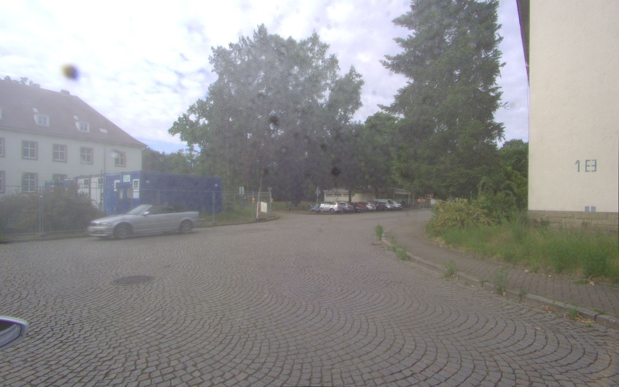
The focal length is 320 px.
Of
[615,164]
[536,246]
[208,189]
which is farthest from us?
[208,189]

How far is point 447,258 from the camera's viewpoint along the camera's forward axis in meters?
8.58

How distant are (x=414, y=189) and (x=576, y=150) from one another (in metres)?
8.28

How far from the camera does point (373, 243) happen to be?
12724mm

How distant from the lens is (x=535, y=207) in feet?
45.2

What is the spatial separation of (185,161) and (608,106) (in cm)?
7178

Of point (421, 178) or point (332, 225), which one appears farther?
point (332, 225)

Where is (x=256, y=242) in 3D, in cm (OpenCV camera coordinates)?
(-194, 150, 1153)

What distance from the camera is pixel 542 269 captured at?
6.65m

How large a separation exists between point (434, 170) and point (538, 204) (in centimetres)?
447

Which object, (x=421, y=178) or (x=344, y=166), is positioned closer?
(x=421, y=178)

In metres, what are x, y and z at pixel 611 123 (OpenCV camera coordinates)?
(11.76, -2.87, 12.34)

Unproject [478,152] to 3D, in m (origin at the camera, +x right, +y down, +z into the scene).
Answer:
(8.67, -2.34, 16.26)

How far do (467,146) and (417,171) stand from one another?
2.77 meters

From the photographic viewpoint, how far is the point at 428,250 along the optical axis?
10.1m

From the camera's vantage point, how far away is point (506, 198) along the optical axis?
42.3 feet

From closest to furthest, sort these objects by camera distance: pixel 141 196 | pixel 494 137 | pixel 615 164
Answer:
1. pixel 615 164
2. pixel 494 137
3. pixel 141 196

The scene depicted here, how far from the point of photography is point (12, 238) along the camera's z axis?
11931mm

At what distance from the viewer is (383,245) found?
12136 mm

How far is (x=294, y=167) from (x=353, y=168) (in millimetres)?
18569

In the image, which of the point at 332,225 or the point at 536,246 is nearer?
the point at 536,246

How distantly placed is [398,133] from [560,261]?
1164cm

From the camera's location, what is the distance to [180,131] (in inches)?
2775
